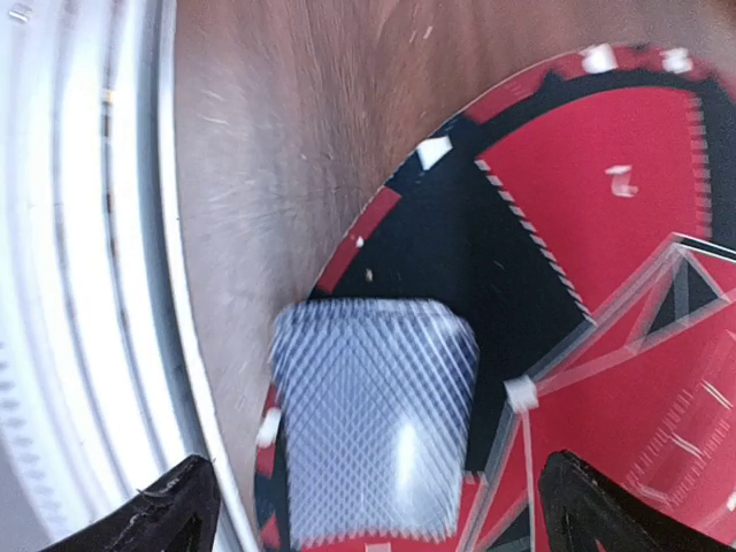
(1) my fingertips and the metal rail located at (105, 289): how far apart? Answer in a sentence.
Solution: Measured at the fingertips, my distance to the metal rail located at (105, 289) is 13.2 centimetres.
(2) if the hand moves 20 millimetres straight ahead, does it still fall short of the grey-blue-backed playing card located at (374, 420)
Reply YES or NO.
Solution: YES
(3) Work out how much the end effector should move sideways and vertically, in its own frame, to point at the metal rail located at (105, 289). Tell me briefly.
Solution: It's 11.4 centimetres left and 2.6 centimetres up.
